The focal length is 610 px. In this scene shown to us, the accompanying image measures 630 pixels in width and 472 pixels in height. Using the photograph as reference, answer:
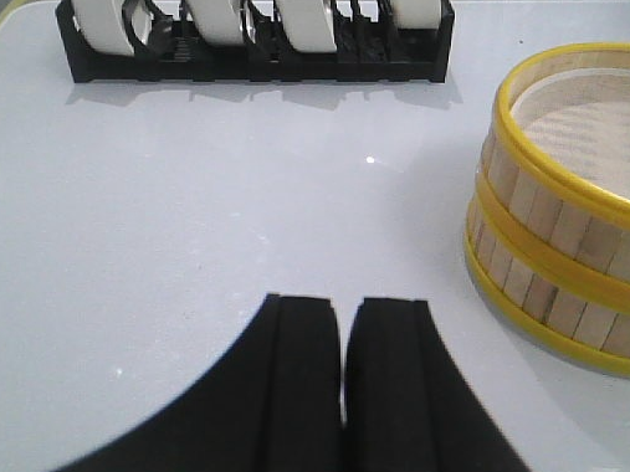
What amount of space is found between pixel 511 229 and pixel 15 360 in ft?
1.08

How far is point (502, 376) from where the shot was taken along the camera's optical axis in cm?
39.4

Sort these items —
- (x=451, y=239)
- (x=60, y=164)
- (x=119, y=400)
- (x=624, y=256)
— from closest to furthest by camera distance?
(x=624, y=256)
(x=119, y=400)
(x=451, y=239)
(x=60, y=164)

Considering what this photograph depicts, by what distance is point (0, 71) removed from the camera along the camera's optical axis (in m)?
0.68

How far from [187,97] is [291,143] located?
138 mm

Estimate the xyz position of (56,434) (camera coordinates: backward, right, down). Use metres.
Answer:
(-0.368, -0.148, 0.114)

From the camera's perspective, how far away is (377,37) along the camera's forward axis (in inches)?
27.94

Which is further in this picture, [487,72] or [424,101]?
[487,72]

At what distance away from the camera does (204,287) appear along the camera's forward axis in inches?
17.71

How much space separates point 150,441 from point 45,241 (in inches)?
17.76

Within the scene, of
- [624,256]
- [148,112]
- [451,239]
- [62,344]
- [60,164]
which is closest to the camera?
[624,256]

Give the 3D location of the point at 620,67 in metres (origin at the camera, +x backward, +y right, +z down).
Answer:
(-0.457, 0.236, -0.130)

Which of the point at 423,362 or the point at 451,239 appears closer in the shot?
the point at 423,362

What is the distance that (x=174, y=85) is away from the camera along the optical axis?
26.03 inches

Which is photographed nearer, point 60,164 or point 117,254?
point 117,254

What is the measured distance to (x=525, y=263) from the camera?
1.277 ft

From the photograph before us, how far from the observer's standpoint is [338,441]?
0.08m

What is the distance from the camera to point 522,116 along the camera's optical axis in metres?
0.41

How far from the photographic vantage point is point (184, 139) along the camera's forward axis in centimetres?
58.8

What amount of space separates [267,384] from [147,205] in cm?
45.2

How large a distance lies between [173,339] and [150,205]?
0.14 m

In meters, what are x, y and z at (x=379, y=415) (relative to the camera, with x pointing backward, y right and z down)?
(-0.081, 0.009, 0.024)

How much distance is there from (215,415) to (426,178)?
0.49 m
